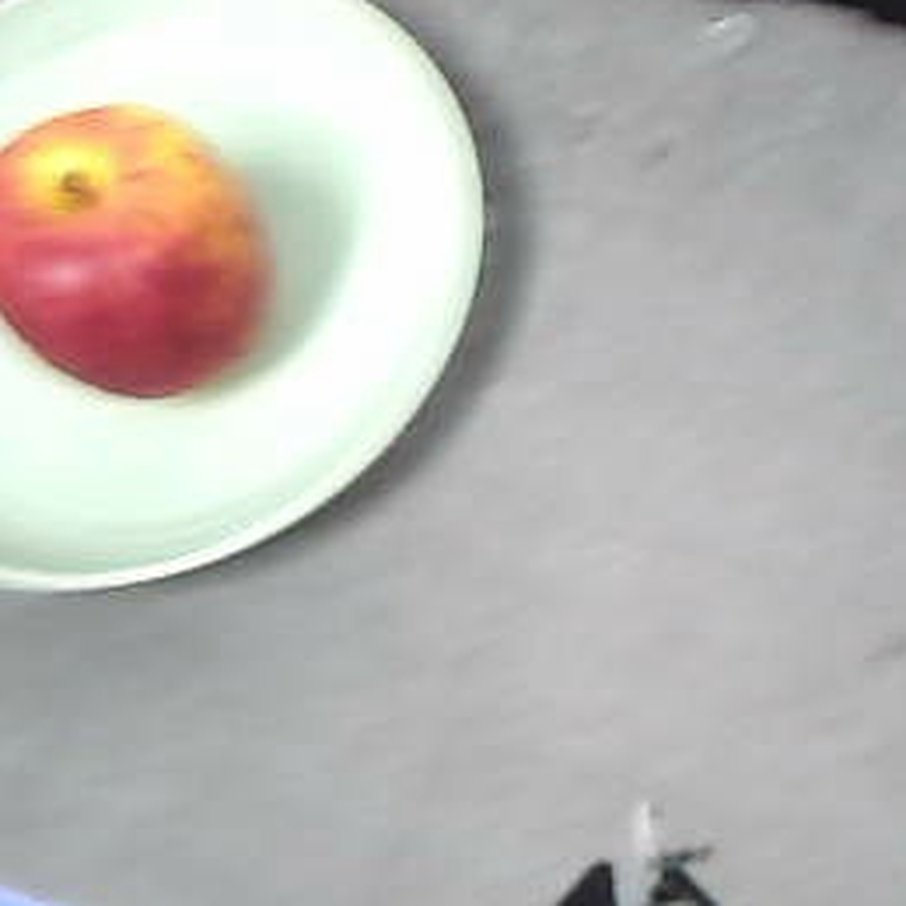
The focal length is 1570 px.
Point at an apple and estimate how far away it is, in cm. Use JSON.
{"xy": [117, 239], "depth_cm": 39.0}
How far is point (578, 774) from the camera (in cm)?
40.5
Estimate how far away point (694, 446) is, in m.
0.431
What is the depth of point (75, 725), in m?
0.424
